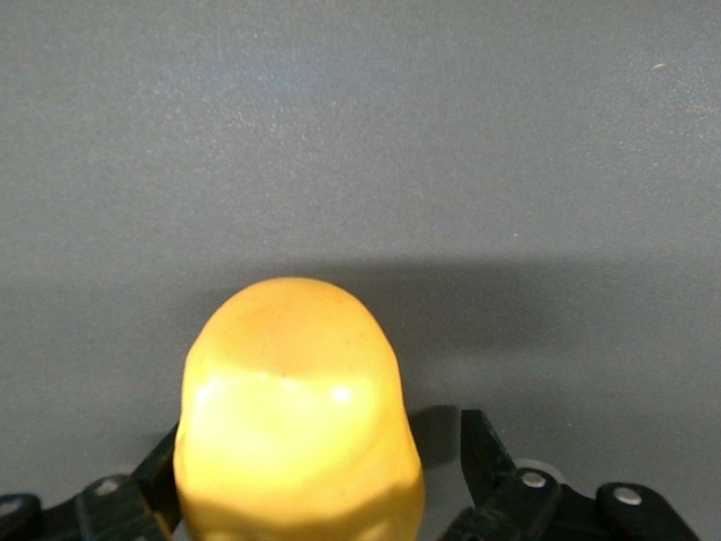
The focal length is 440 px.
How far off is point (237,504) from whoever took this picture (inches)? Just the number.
4
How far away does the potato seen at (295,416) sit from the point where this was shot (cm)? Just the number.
10
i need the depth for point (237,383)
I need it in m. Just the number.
0.10
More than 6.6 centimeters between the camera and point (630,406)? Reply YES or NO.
YES
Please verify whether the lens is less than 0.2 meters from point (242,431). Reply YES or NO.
YES
